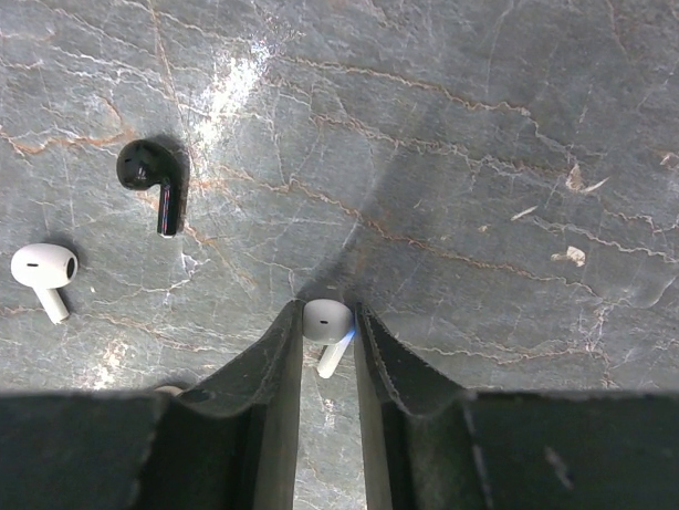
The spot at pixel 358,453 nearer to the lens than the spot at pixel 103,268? No.
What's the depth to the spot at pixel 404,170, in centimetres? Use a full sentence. Along the camera's viewing axis, the spot at pixel 404,170 is 13.4 centimetres out.
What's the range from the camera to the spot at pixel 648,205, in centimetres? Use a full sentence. The spot at pixel 648,205 sits 13.4 centimetres from the camera.
